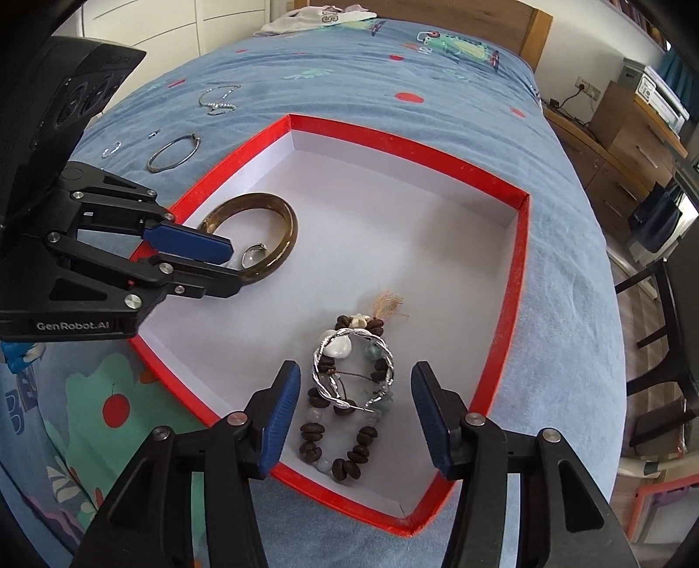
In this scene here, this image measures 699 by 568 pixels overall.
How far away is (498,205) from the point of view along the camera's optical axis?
16.4 cm

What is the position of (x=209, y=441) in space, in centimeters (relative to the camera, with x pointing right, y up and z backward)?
(-4.2, -4.1, -6.2)

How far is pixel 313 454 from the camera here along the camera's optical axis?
10.6 cm

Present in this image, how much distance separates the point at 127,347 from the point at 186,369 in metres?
0.05

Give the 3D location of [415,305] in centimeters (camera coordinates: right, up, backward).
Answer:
(3.3, -0.4, -14.8)

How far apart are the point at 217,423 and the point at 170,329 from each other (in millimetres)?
96

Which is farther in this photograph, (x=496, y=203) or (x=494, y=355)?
(x=496, y=203)

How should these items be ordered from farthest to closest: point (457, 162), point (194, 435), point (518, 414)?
point (457, 162)
point (518, 414)
point (194, 435)

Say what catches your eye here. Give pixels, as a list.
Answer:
- twisted silver bangle (385, 354)
- coffee-bean bracelet (345, 463)
- silver chain (219, 103)

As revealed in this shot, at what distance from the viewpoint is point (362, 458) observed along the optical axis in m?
0.10

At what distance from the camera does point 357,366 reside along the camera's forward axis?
128 mm

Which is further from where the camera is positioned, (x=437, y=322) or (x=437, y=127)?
(x=437, y=127)

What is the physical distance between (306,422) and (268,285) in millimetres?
80

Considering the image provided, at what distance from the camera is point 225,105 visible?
0.27 meters

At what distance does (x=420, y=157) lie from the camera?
0.17m

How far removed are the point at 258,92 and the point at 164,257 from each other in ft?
1.16

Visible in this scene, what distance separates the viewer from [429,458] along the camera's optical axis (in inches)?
4.22

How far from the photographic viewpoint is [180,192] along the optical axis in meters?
0.18
